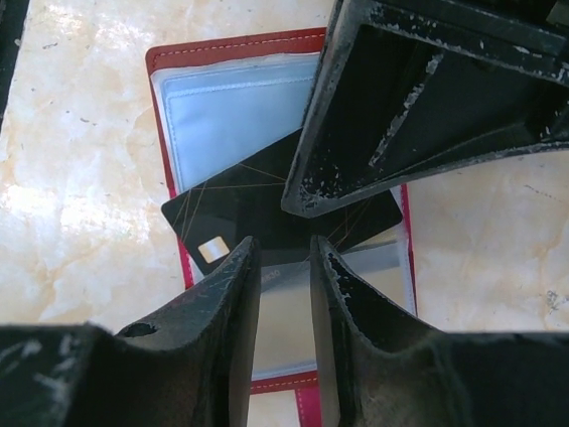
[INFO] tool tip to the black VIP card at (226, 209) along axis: 2.9 centimeters.
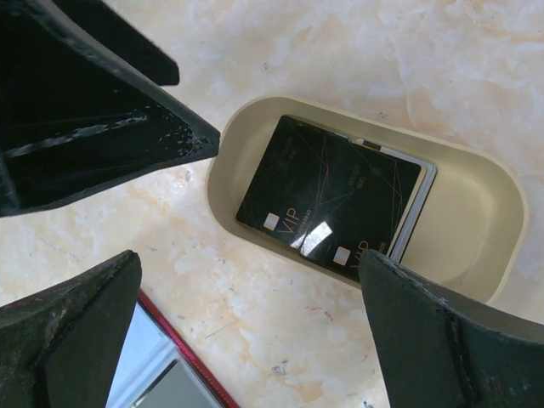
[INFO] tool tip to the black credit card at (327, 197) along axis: 8.9 centimeters.
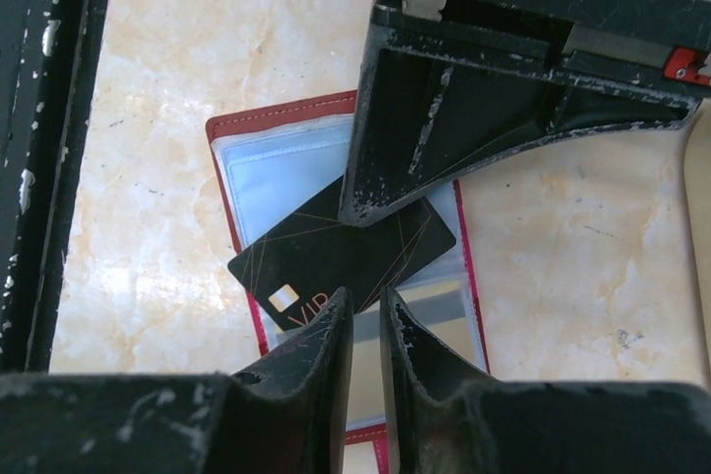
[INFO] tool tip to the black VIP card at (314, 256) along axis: 3.4 centimeters.
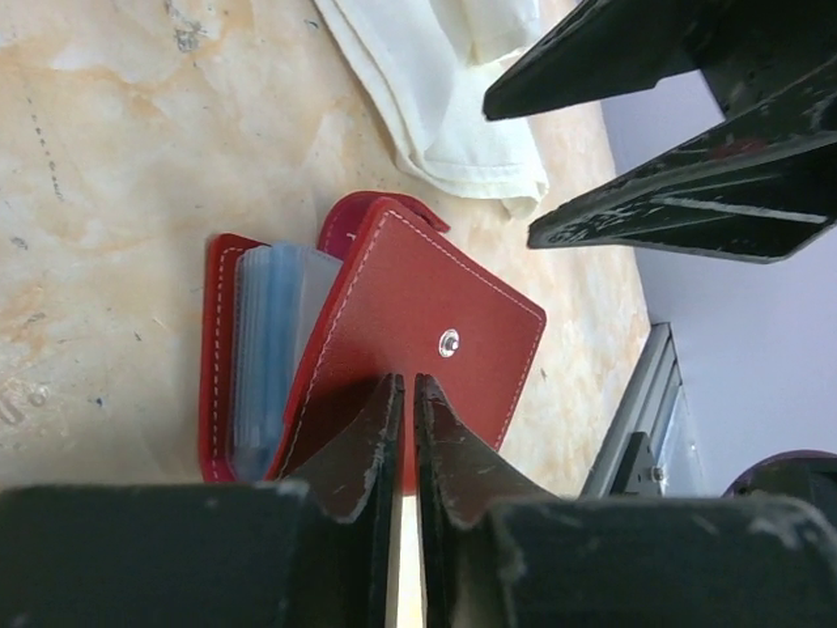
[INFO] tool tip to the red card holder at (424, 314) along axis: 1.6 centimeters.
